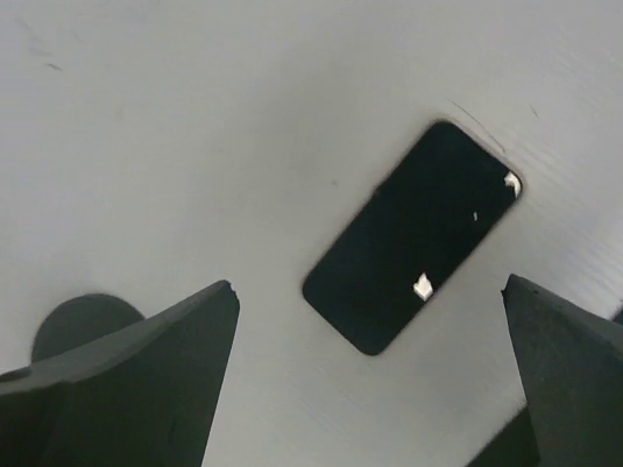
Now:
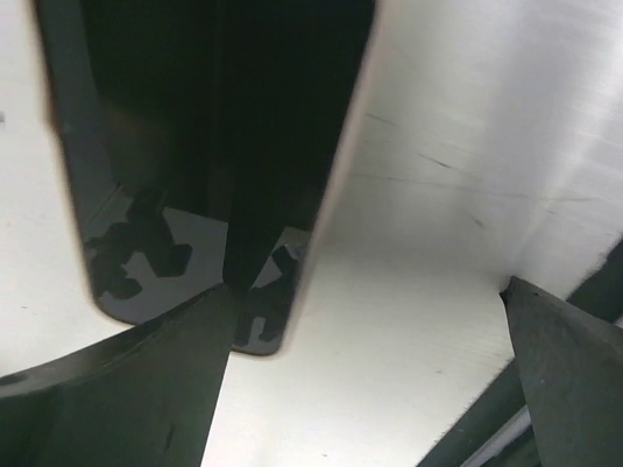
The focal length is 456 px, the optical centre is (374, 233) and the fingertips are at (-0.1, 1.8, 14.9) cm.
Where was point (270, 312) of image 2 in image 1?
[392, 320]
